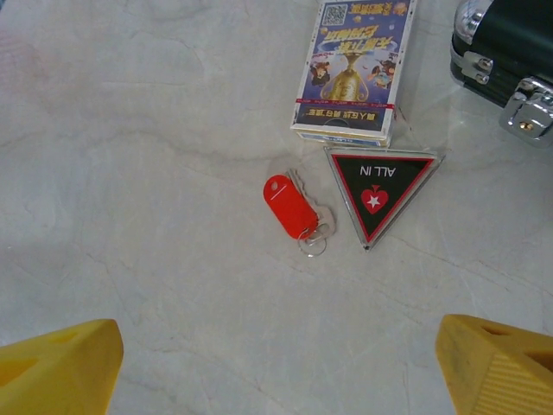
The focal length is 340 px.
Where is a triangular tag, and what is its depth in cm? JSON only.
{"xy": [380, 192], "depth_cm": 19.6}
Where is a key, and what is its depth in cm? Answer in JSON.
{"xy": [289, 206], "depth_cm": 22.1}
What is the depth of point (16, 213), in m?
0.352
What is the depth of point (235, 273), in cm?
23.5
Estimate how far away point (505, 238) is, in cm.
17.3
